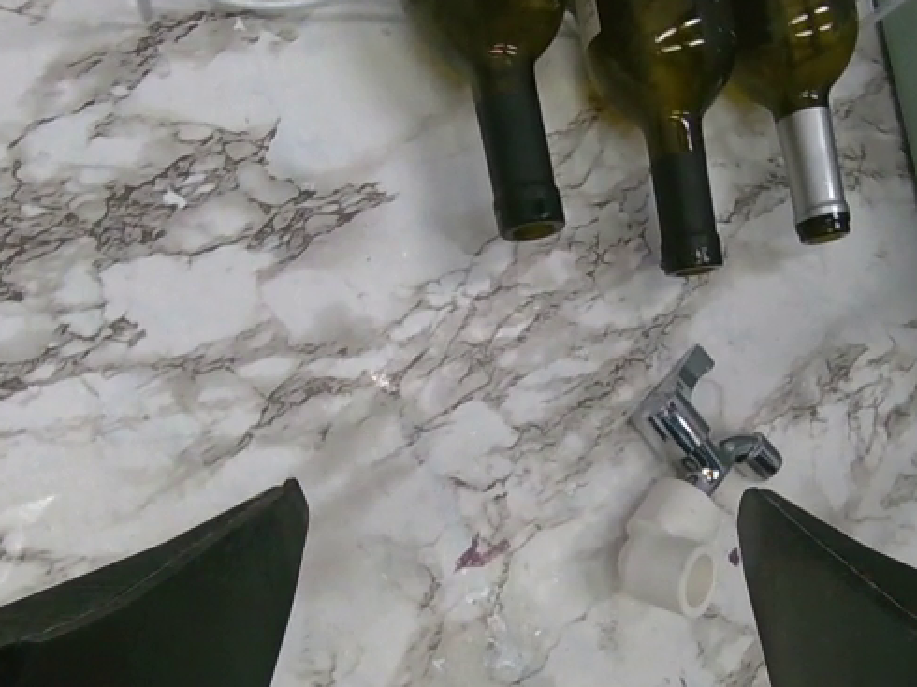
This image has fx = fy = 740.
1. How far is the glossy green wine bottle at column 493, row 8 laterally from where the fingertips are?
1.9 centimeters to the left
2. How far must the end effector move forward until its tips are level with the glossy green wine bottle at column 493, row 8?
around 24.1 centimeters
